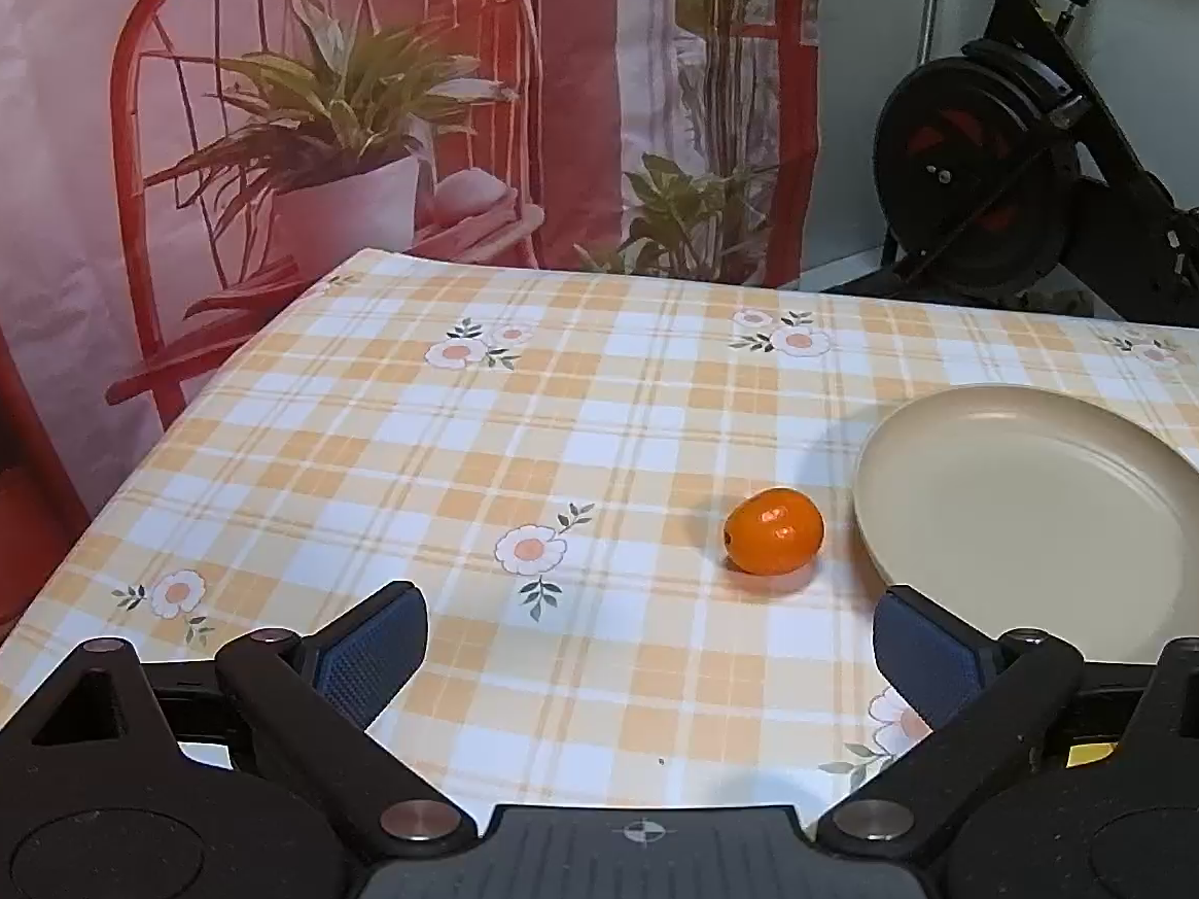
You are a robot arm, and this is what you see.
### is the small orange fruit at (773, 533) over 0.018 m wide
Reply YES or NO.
YES

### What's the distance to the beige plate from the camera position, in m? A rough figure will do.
Seen from the camera, the beige plate lies at a depth of 0.34 m.

